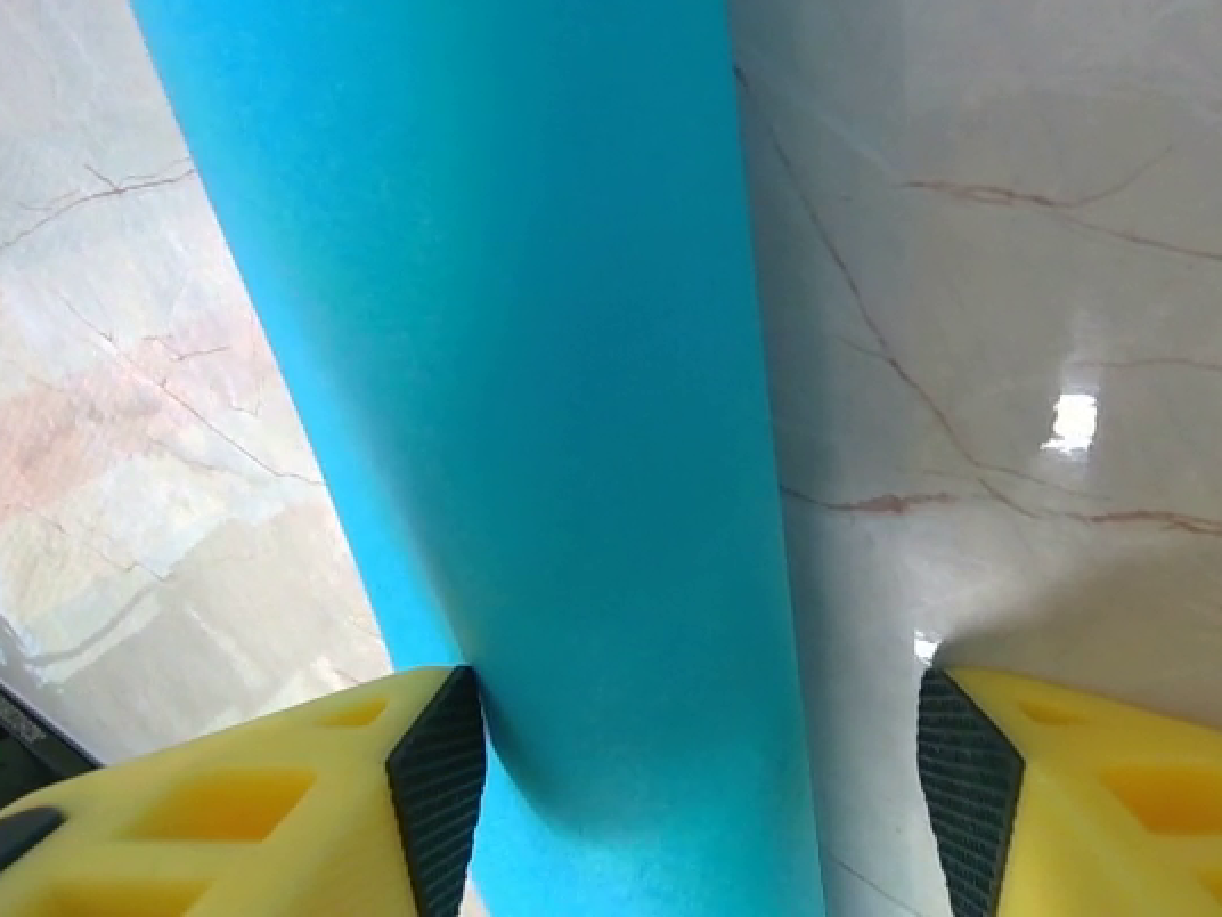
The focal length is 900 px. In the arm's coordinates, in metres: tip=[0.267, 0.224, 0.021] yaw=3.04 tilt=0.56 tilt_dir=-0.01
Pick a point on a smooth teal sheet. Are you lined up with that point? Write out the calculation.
Smooth teal sheet: at (438, 37)
Where the gripper would land: (703, 710)
Error right in the picture ≈ -0.019 m
Error up in the picture ≈ 0.065 m
Picture right, in the arm's axes = (cos(yaw), sin(yaw)) = (cos(3.04), sin(3.04)) = (-0.995, 0.101)
Picture up, in the arm's axes = (-sin(yaw), cos(yaw)) = (-0.101, -0.995)
Move = error right · picture right + error up · picture up = -0.019 · (-0.995, 0.101) + 0.065 · (-0.101, -0.995) = (0.012, -0.067) m
New position = tip + move = (0.267, 0.224) + (0.012, -0.067) = (0.279, 0.157) m
Distance to move = √(0.012² + (-0.067)²) = 0.068 m
Lined up (within 0.02 m)? 0.068 ≥ 0.02, so no
